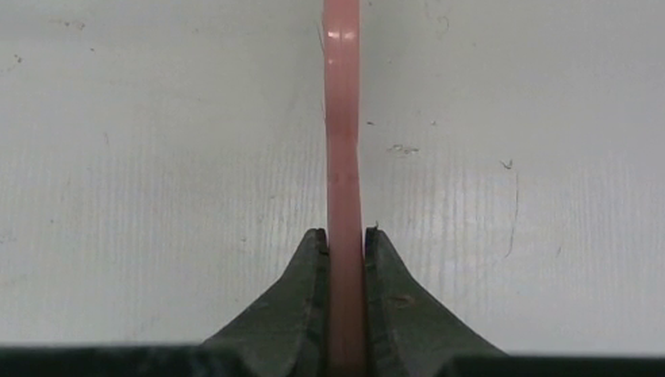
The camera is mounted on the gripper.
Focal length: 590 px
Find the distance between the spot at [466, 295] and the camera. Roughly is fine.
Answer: 33 centimeters
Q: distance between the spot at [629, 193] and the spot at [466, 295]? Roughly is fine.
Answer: 11 centimeters
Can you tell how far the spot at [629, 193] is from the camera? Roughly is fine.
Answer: 32 centimeters
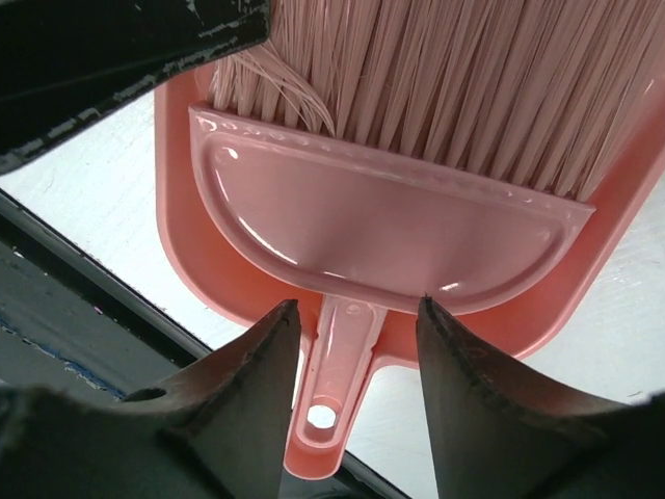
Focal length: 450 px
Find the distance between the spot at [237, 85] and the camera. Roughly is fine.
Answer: 12 centimeters
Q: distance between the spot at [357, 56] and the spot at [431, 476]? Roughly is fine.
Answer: 27 centimeters
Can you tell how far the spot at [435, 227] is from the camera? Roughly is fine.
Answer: 14 centimeters
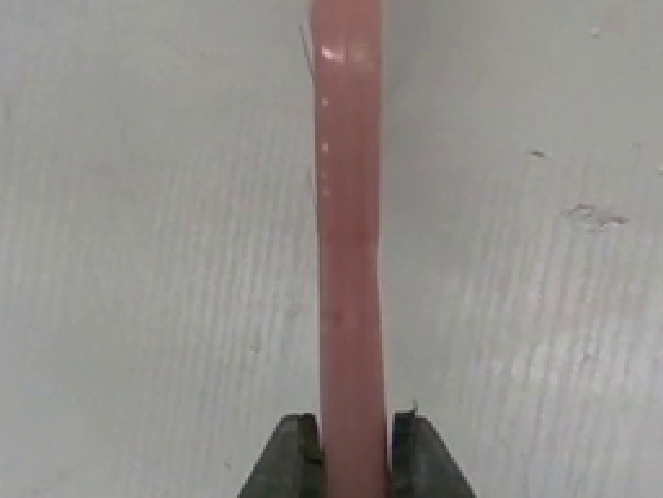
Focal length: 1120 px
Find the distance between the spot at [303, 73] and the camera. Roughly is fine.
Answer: 33 centimeters
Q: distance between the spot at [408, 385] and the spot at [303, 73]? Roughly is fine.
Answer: 10 centimeters
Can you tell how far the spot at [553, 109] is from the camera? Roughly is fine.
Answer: 32 centimeters
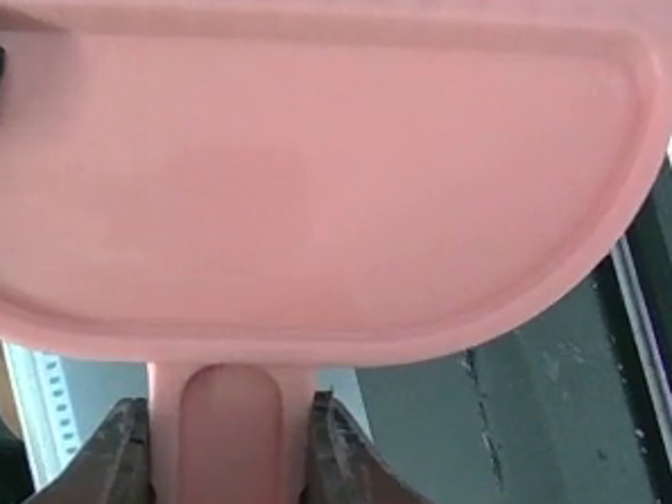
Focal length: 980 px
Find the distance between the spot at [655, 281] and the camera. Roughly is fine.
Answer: 30 centimeters
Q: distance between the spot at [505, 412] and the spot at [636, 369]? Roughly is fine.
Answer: 6 centimeters
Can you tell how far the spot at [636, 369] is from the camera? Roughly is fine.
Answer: 31 centimeters
